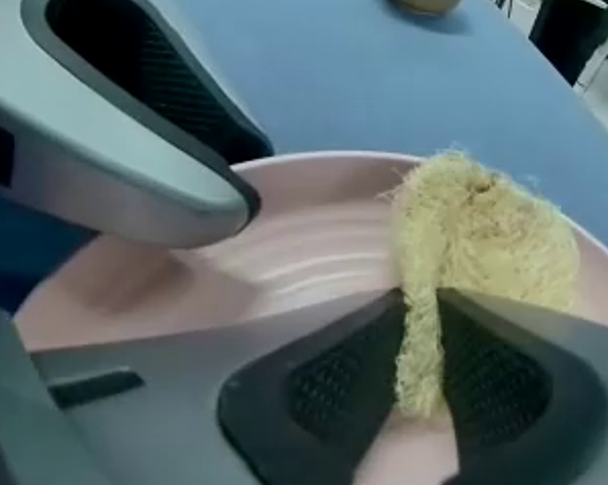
The sponge near 476,239 from point 168,308, distance? Answer in cm. Number only. 11.4
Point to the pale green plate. pale green plate not found
Give the pixel coordinates of a plate. 231,249
What is the depth value of point 447,54? Answer in cm. Number only. 20.8
Along the viewing direction, how far away is point 276,37? Answer in cm. Number only. 20.9
